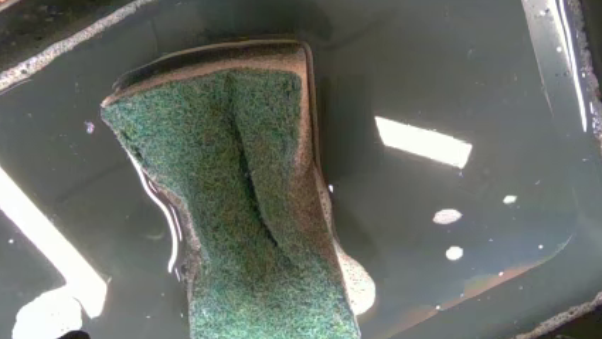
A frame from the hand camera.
Question: From where the camera sits, does the spot at (123, 338) lie nearer than the sponge at (247, 207)?
Answer: No.

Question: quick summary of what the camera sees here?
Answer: A worn scouring sponge sits in murky grey liquid with patches of foam and bright light reflections on the surface.

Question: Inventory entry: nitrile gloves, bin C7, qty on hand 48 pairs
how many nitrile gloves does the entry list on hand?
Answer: The entry lists 48 pairs on hand.

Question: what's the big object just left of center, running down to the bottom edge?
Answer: a scouring sponge

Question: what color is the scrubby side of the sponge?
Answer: The scrubby side is green.

